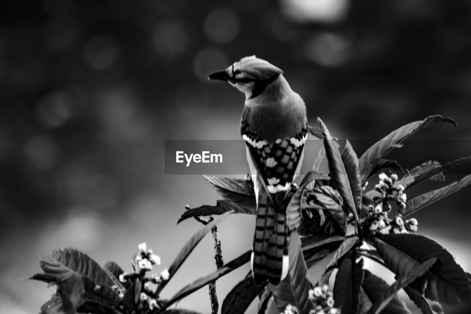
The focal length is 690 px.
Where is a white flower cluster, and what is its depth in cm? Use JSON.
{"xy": [140, 273], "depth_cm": 64.0}
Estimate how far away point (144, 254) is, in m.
0.639
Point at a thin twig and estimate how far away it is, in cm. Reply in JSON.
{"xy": [218, 266], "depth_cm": 76.6}
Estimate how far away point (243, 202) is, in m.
0.761
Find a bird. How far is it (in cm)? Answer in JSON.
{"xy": [268, 155], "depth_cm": 75.7}
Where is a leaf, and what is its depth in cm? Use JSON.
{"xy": [338, 173], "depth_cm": 72.3}
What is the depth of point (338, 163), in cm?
72.4
